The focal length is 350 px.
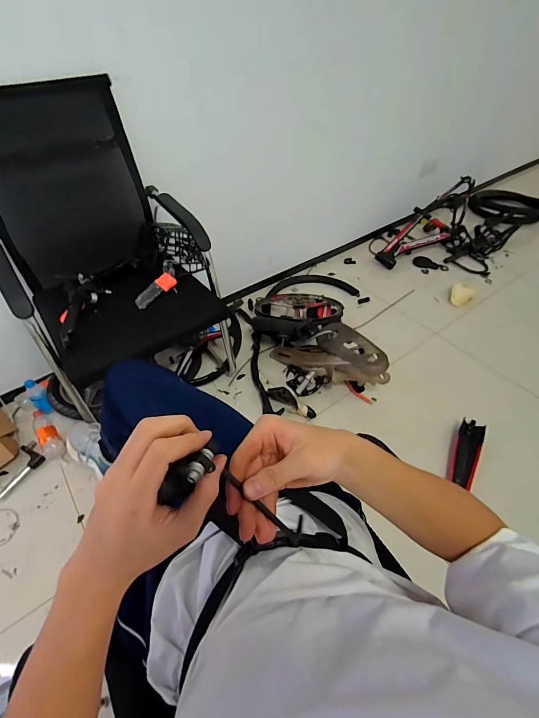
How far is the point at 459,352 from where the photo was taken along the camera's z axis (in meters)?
1.609

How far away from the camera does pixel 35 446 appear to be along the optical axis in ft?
3.938

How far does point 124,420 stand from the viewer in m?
0.596

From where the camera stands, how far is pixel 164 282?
3.562 feet

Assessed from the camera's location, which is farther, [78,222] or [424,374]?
[424,374]

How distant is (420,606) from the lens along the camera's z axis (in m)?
0.299

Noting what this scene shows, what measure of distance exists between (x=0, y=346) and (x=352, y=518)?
52.68 inches

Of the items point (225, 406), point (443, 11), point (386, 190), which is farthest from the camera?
point (386, 190)

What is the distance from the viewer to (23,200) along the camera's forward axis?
39.37 inches

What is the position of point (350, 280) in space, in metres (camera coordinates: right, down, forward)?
(0.439, -0.426, 1.881)

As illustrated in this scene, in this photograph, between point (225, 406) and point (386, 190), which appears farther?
point (386, 190)

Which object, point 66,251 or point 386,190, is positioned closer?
point 66,251

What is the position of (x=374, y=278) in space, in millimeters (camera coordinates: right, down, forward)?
(564, -432, 1853)

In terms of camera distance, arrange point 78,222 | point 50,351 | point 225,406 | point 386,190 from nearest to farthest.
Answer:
1. point 225,406
2. point 50,351
3. point 78,222
4. point 386,190

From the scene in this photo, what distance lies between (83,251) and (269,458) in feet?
3.645

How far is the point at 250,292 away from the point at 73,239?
2.818 feet

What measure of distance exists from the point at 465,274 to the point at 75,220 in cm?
186.6

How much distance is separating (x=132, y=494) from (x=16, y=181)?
113.6 cm

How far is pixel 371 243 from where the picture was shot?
209.0 centimetres

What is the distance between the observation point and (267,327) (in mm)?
1486

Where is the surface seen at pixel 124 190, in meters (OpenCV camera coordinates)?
(-0.469, -0.547, 1.124)

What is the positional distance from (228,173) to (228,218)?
180 millimetres

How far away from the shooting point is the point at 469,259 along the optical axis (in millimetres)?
1945
